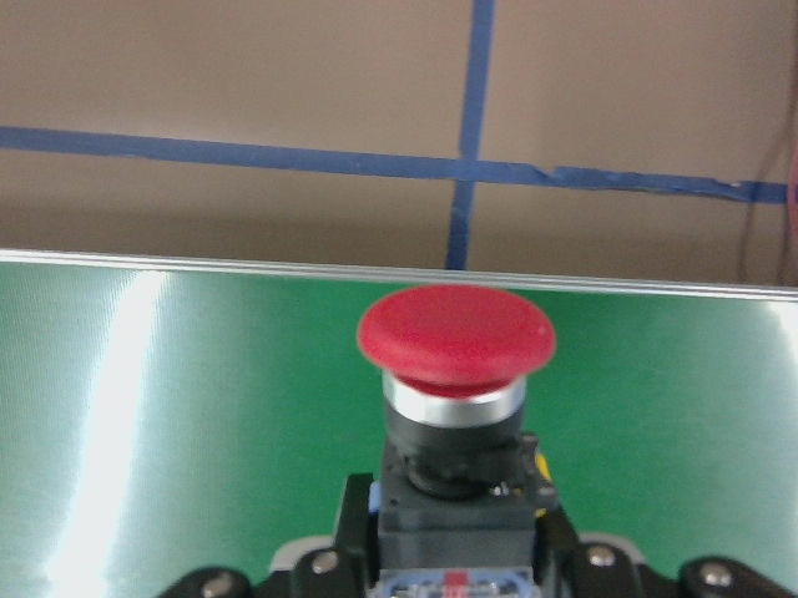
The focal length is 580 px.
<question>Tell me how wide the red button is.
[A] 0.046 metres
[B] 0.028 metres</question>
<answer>A</answer>
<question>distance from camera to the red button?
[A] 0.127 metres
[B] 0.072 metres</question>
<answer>A</answer>
